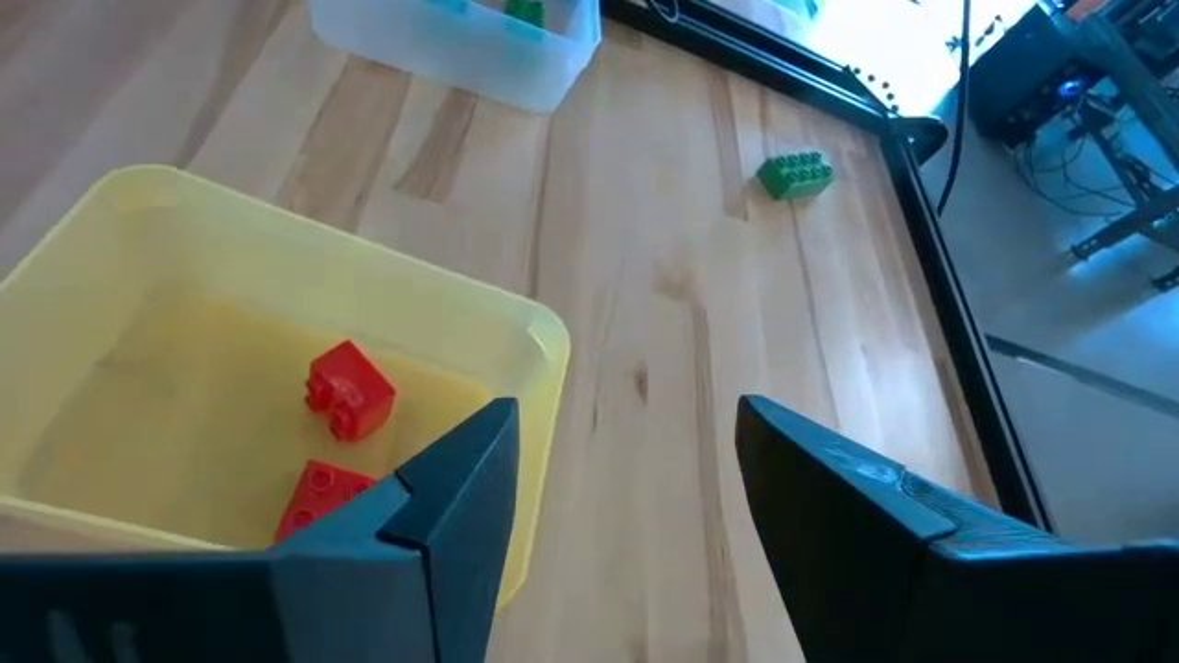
1. More than 60mm wide: is that true of the red block located at (350, 389)? (Y/N)
N
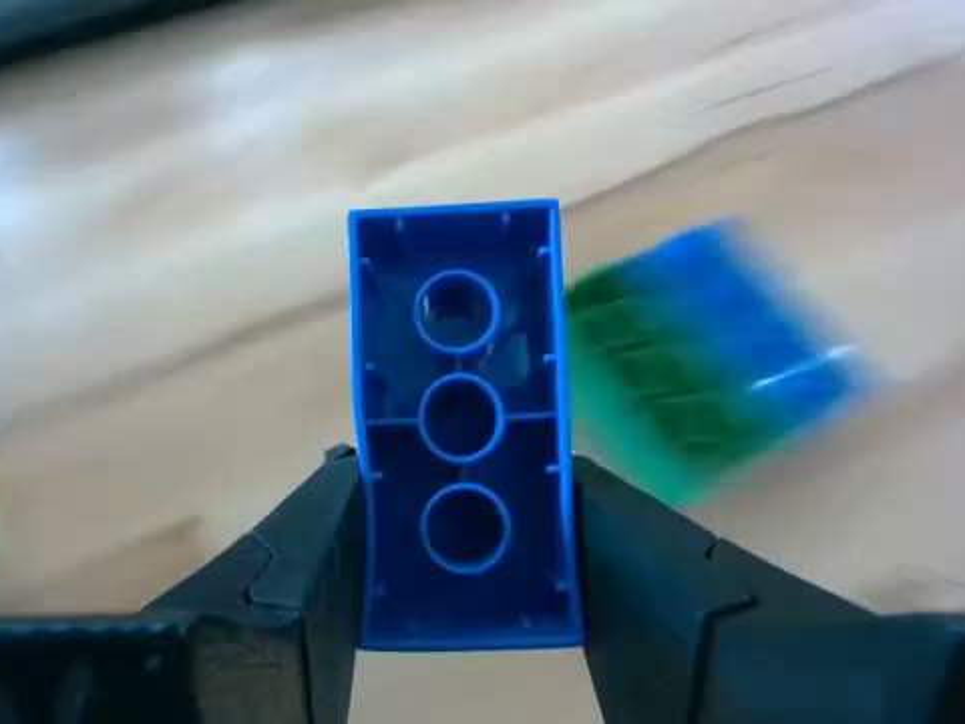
2. More than 70mm wide: is that true of the blue block located at (453, 264)? (Y/N)
N
